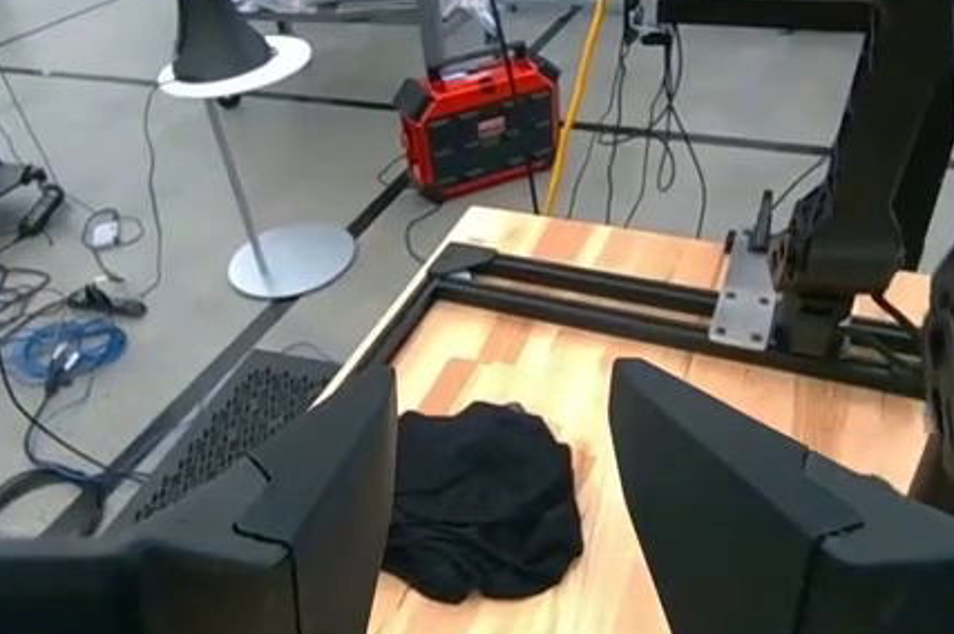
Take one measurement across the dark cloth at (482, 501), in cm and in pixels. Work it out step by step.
Physical span ≈ 14.8 cm
Opposite edges: (482, 405), (482, 594)
Apparent span = 594 - 405 = 189 px
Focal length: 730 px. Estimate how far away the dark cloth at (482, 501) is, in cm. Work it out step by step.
Distance = focal length · physical span / apparent span = 730 · 14.8 / 189 = 57.2 cm
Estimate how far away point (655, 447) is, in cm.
9.0
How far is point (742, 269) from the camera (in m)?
0.729
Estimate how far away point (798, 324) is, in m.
0.626
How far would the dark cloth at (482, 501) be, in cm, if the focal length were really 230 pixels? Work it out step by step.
Distance = focal length · physical span / apparent span = 230 · 14.8 / 189 = 18.0 cm
